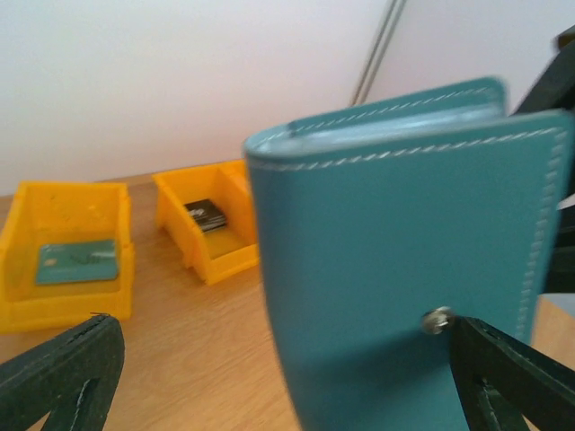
Compute the norm of the vector from the spot at pixel (340, 77) to the bins at (27, 306). (in inches)
29.3
So which is further, the spot at pixel (179, 61) or the card holder at (404, 243)?
spot at pixel (179, 61)
What's the distance from my viewpoint to the bins at (27, 306) in inches?
13.2
distance camera the spot at pixel (285, 177)
(in inches)
2.8
How far does the spot at pixel (30, 282) lie from the point of view of this shot in inches?
15.6
